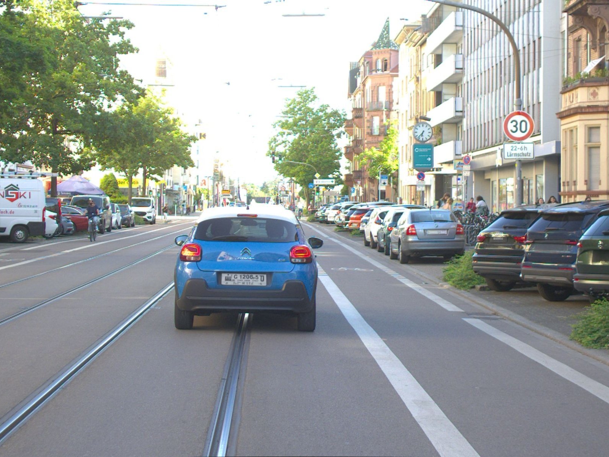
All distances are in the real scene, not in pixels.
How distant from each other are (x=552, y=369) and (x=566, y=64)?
47.5m

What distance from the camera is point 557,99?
58.8 metres

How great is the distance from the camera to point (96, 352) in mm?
13388

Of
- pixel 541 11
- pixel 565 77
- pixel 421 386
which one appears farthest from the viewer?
pixel 541 11

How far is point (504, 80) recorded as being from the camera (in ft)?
239

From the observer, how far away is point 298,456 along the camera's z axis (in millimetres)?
8019

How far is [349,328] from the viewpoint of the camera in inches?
643

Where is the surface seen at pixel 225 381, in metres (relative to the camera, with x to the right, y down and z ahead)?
(-0.68, 1.31, 11.19)

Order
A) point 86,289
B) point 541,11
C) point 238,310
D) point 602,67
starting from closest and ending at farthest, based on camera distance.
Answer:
point 238,310 → point 86,289 → point 602,67 → point 541,11

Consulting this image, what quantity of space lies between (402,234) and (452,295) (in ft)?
45.9

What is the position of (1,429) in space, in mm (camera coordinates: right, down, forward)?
(-2036, 1341, 8750)

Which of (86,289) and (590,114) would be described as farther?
(590,114)

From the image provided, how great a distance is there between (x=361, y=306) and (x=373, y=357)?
6948 millimetres

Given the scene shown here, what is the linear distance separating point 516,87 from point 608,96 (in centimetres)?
2254

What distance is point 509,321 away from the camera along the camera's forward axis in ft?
61.8

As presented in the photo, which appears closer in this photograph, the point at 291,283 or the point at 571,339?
the point at 291,283

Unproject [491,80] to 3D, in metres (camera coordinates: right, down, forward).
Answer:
(10.94, -8.61, 76.50)

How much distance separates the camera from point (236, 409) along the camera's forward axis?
32.8 feet

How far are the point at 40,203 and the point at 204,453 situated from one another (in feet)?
137

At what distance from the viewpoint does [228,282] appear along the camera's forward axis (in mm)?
14509

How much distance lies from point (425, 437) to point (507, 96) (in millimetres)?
64119

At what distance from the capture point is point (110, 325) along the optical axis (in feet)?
53.0
